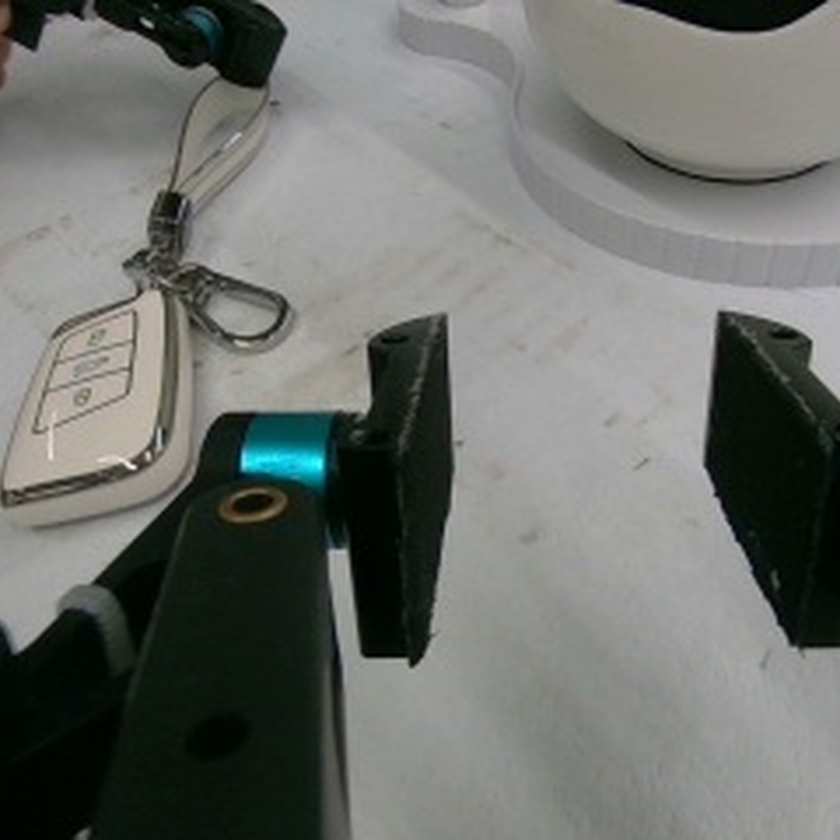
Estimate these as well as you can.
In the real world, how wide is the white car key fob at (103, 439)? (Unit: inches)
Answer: 1.7 inches.
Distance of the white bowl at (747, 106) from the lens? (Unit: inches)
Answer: 7.4 inches.
